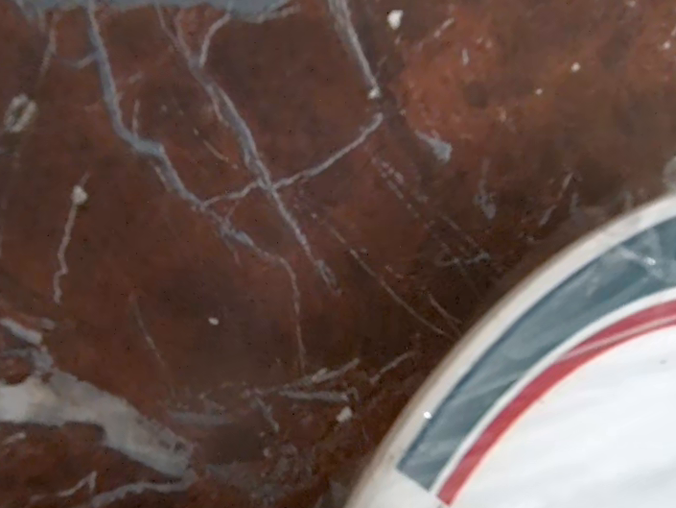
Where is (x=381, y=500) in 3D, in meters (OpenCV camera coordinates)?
(0.006, 0.036, 0.099)

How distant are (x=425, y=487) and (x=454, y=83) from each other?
0.207 feet

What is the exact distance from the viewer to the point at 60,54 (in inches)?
3.47

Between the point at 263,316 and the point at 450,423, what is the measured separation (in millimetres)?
33

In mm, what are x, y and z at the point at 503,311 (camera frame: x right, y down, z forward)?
(24, 9, 103)

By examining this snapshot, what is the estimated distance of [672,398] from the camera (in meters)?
0.129

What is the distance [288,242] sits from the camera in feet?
0.344

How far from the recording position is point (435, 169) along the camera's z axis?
0.116 metres

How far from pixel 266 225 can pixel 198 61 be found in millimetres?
25

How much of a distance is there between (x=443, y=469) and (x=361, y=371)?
20mm

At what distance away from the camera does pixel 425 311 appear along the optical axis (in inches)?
4.59

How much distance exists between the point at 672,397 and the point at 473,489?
0.045m

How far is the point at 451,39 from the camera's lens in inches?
4.54

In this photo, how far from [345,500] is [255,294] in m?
0.039

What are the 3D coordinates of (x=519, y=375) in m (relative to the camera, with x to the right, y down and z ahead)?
(0.028, 0.019, 0.109)

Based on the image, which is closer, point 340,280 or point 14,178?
point 14,178

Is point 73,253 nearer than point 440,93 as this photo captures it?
Yes

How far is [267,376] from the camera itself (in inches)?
4.11

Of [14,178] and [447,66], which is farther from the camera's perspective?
[447,66]

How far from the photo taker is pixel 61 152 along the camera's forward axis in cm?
8.9

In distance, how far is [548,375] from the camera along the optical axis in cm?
11.3
